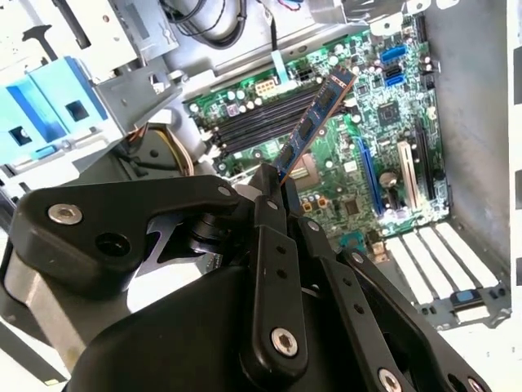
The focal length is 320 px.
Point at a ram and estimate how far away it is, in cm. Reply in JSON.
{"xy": [319, 109], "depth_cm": 14.8}
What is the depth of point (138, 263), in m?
0.069
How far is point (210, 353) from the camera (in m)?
0.061
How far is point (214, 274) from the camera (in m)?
0.080
